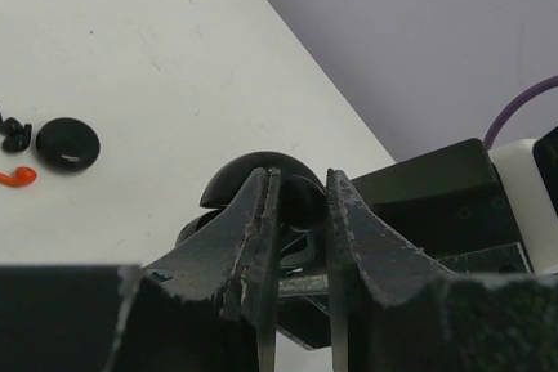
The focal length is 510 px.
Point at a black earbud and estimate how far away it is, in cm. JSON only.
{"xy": [17, 134], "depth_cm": 39.3}
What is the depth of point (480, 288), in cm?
3.3
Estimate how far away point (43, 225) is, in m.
0.371
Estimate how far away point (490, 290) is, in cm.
3.3
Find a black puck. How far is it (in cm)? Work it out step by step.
Position in the image: (66, 140)
Opposite edges: (35, 144), (99, 144)
Size in the image = 99 − 35 = 64 px
True size ≈ 4.8 cm
Depth = focal length × true size ÷ size in the image = 510 × 4.8 ÷ 64 = 38.2 cm
